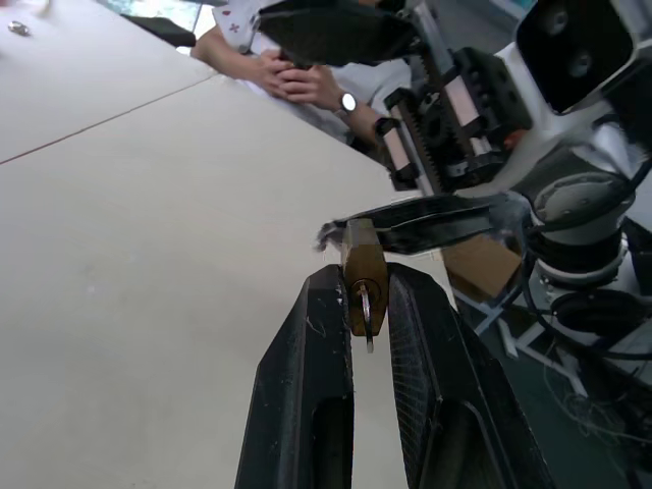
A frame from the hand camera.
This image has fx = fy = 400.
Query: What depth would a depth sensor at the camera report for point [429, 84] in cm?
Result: 15.5 cm.
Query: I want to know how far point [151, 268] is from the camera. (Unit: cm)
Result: 26.0 cm.
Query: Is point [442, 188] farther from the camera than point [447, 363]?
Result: Yep.
